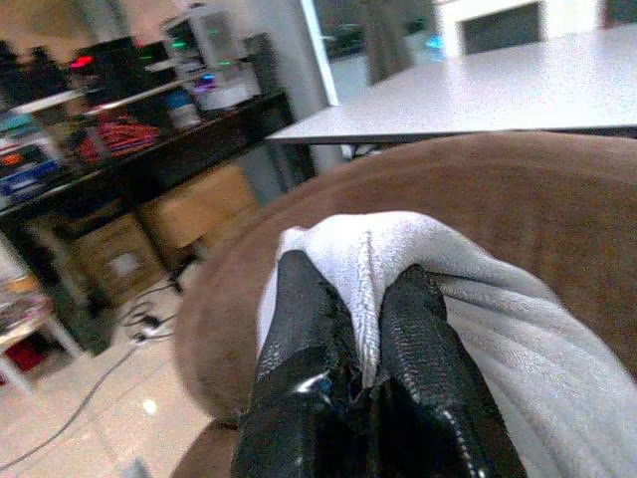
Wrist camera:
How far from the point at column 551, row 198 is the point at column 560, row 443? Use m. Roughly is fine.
0.38 m.
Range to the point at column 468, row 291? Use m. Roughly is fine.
0.11 m.
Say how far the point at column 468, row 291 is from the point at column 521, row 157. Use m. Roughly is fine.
0.40 m.
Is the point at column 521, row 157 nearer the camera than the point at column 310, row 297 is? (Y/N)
N.
